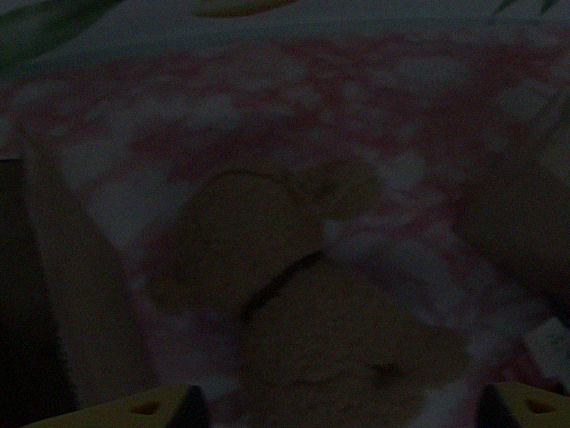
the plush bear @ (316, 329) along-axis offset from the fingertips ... 16 cm
